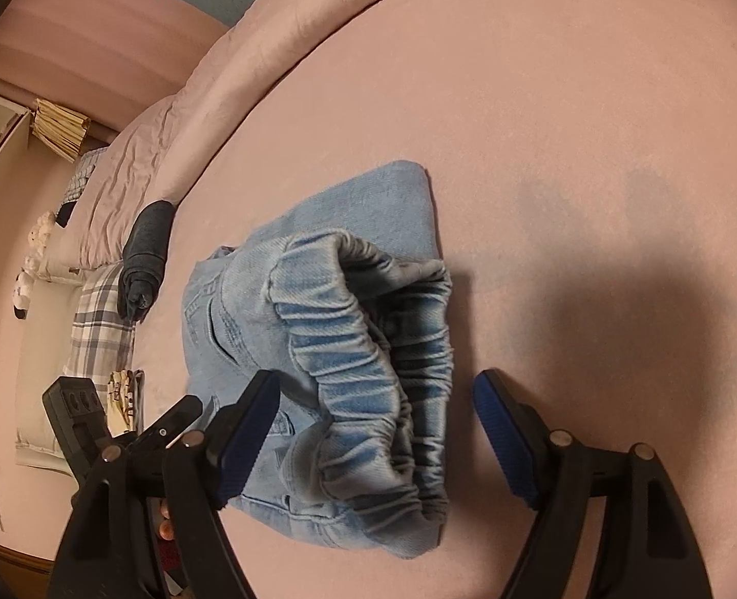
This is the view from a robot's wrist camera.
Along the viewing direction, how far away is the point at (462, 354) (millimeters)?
about 122 millimeters
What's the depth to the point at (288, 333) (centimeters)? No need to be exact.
about 11 centimeters
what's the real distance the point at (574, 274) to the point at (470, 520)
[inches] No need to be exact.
about 4 inches
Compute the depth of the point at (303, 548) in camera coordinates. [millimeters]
about 146 millimeters
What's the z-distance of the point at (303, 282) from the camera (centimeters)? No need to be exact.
about 10 centimeters
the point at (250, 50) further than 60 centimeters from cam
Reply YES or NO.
NO
